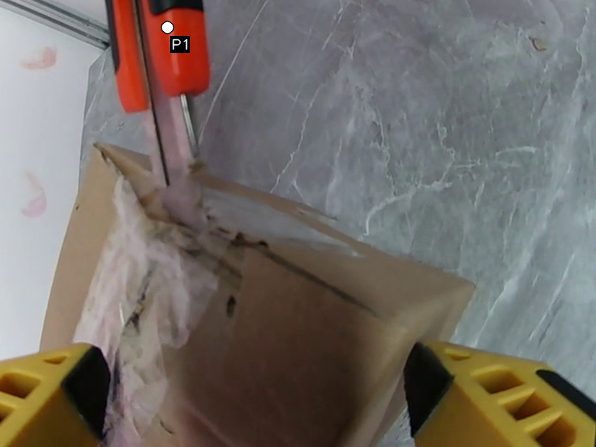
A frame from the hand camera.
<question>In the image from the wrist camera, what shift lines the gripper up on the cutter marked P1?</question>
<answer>Translate 0.9 in left and 3.0 in up.</answer>
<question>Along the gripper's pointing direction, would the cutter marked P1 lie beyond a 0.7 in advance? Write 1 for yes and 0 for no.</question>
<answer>1</answer>
